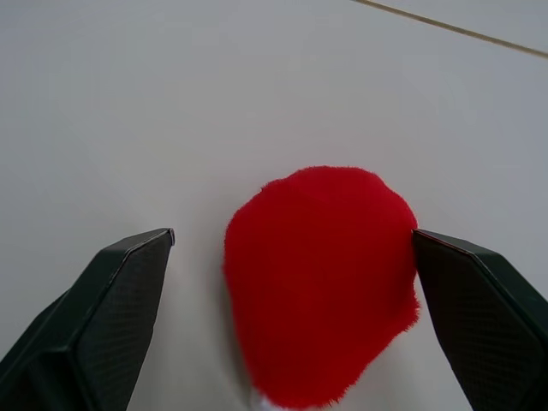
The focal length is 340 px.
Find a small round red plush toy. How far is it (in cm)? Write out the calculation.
Pixel: (320, 270)
Opposite edges: (229, 289), (413, 285)
Size in pixels = sqrt((413 - 229)^2 + (289 - 285)^2) = 184 px
Real size: about 5.2 cm
Depth = focal length * real size / size in pixels = 340 * 5.2 / 184 = 9.6 cm
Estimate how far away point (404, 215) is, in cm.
9.9
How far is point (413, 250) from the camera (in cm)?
9.6
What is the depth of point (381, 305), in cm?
8.6
